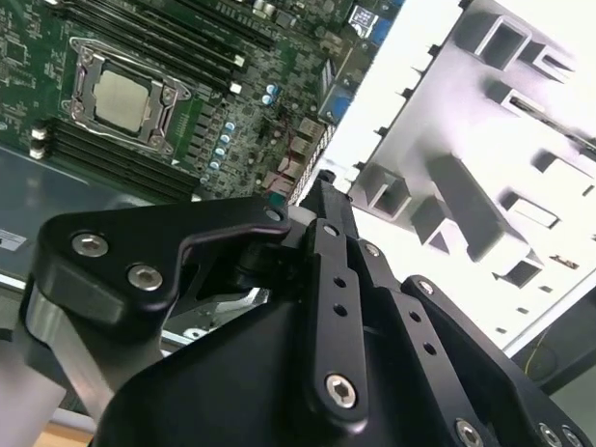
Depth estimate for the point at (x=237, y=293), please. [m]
About 0.112m.

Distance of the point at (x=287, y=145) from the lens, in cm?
About 34.2cm.

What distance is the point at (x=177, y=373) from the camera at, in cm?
About 6.3cm.

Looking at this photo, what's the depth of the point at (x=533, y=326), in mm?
About 481mm.

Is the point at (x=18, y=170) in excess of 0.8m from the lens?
No.

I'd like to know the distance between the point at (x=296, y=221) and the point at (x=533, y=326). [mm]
About 481mm.

